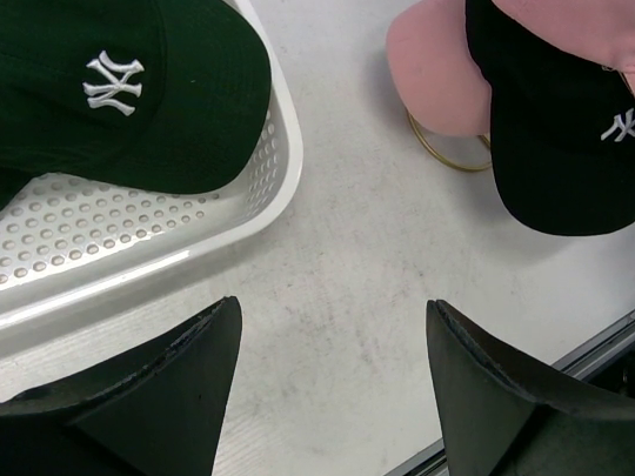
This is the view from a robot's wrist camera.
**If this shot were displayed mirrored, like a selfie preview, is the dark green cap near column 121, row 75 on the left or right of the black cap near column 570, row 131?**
right

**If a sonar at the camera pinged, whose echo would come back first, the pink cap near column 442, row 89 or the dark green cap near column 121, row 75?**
the dark green cap

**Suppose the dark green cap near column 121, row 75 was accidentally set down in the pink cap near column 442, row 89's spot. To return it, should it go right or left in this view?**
left

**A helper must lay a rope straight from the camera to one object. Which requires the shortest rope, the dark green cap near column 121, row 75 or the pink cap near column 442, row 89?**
the dark green cap

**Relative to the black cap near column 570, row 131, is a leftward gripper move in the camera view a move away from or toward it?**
away from

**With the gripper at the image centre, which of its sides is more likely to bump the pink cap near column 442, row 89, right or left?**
right

